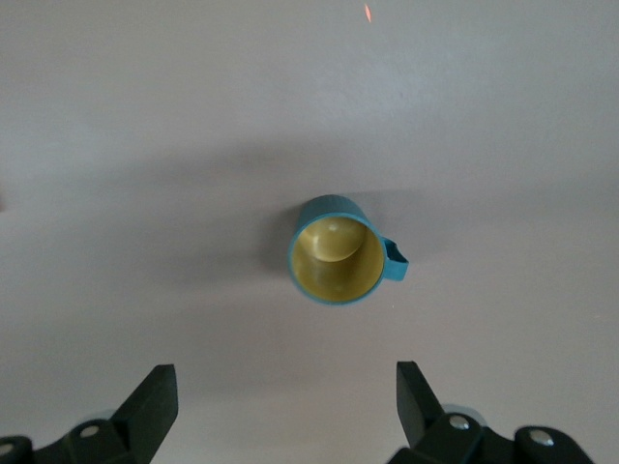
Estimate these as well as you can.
**Question:** For the cup at (338,249), what's the left/right correction for the gripper?
[a] right: 4 centimetres
[b] left: 4 centimetres
**Answer:** [a]

**Question:** How far forward along the gripper's pointing direction does the cup at (338,249) sit relative to the gripper's fingertips?
[a] 9 centimetres
[b] 24 centimetres
[c] 15 centimetres
[d] 38 centimetres
**Answer:** [b]

